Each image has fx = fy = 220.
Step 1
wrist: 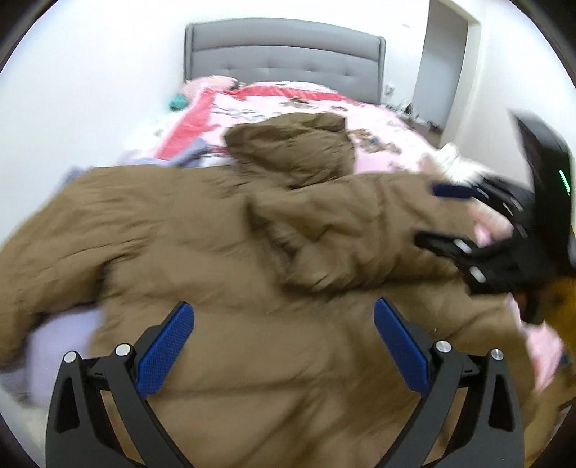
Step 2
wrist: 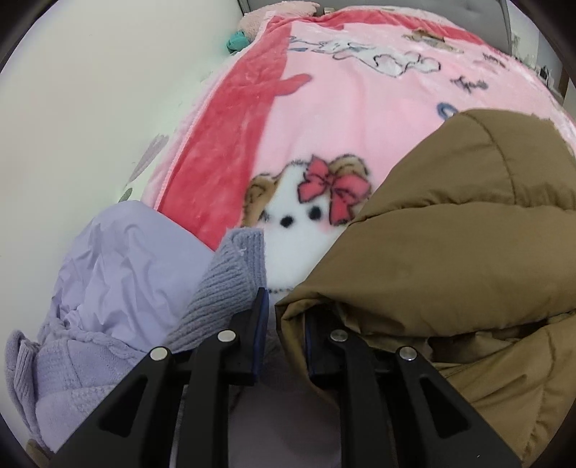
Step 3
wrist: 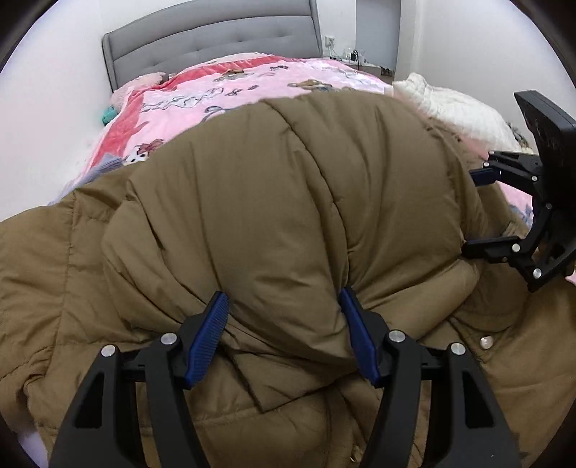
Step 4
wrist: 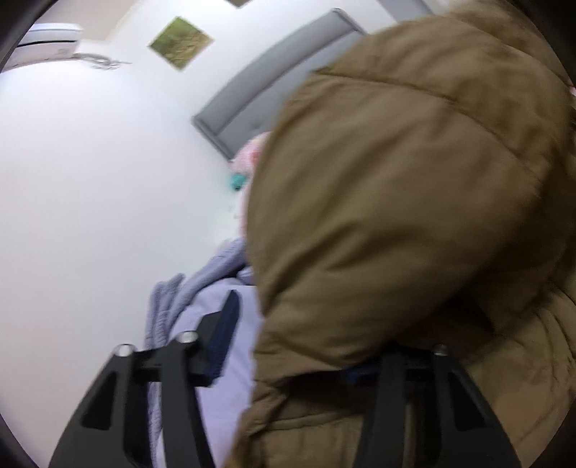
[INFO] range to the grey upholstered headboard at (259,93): 1366 millimeters
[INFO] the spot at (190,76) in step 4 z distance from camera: 1307 millimeters
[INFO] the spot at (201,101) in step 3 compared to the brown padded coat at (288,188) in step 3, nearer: the brown padded coat at (288,188) in step 3
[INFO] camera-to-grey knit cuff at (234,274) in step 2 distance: 107 millimeters
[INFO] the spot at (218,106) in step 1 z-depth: 883 millimeters
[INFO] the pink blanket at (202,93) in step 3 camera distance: 633 millimeters
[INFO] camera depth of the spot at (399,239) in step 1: 210 millimeters
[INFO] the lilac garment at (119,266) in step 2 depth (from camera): 178 millimeters
